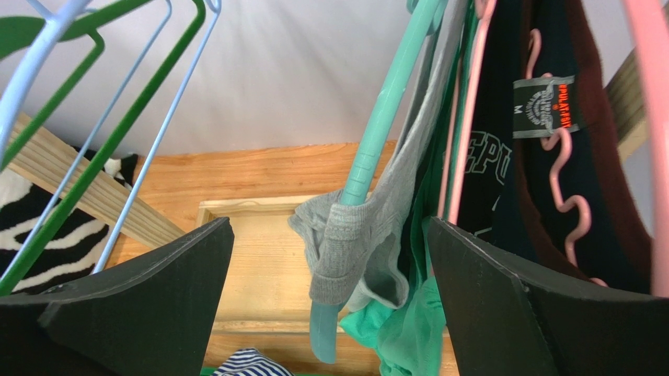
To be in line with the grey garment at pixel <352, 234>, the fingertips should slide 0.4 in right.
